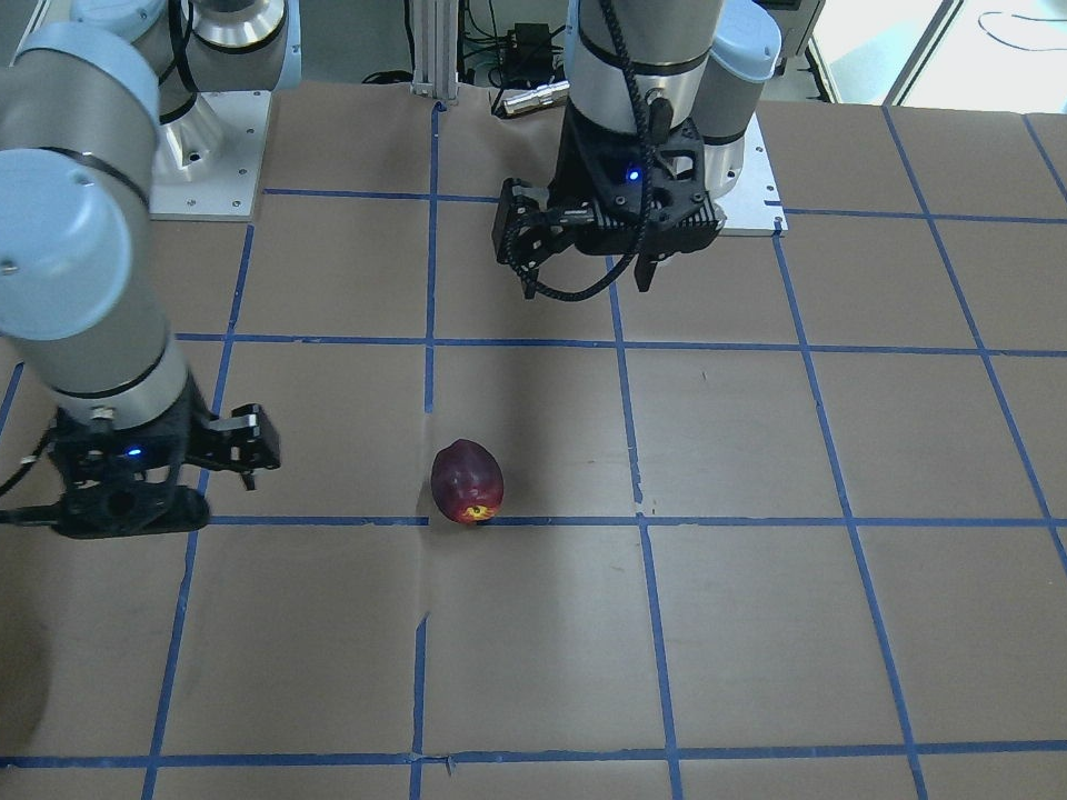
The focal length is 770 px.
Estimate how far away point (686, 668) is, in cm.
79.1
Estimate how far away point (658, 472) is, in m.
0.898
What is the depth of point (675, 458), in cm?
90.5
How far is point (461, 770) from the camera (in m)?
0.730
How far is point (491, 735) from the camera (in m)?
0.746
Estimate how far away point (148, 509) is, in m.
0.450
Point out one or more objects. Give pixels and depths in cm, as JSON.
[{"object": "aluminium frame post", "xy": [436, 22], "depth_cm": 109.0}]
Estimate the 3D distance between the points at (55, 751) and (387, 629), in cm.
32.2
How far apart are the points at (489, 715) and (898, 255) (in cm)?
83.8
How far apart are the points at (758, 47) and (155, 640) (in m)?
0.944
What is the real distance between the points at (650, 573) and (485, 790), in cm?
27.6
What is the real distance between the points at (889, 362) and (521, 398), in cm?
47.6
